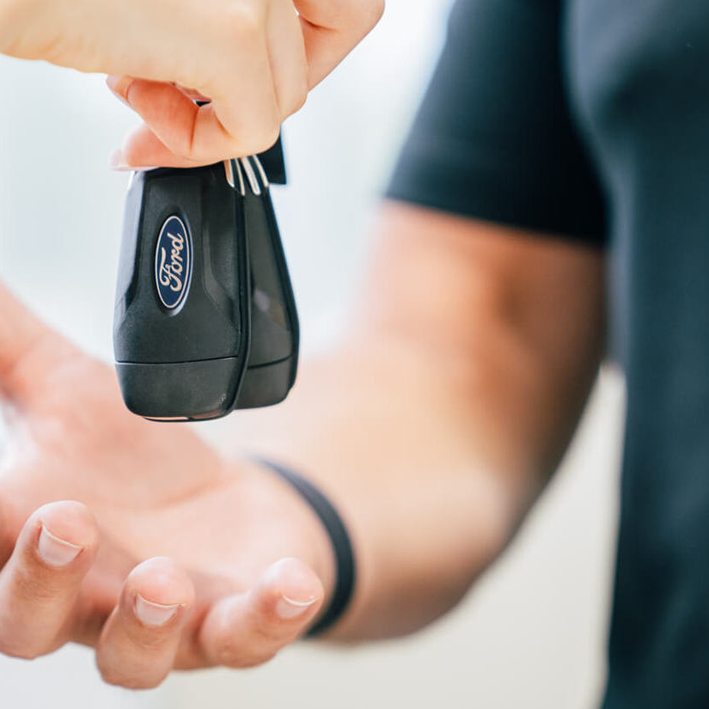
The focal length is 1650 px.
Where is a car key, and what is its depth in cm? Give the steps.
Pixel: (183, 294)
Edge pixels: (179, 418), (187, 168)
Size in the image = sqrt((187 - 179)^2 + (418 - 168)^2) = 250 px
True size: about 6.9 cm
Distance = focal length * true size / size in the image = 1650 * 6.9 / 250 = 45.5 cm
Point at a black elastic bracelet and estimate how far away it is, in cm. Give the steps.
Pixel: (336, 542)
Edge pixels: (290, 468), (342, 614)
Size in the image = sqrt((342 - 290)^2 + (614 - 468)^2) = 155 px
True size: about 5.6 cm
Distance = focal length * true size / size in the image = 1650 * 5.6 / 155 = 59.6 cm
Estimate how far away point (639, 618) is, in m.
0.65
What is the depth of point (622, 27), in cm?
62.1
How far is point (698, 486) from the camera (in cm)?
61.8
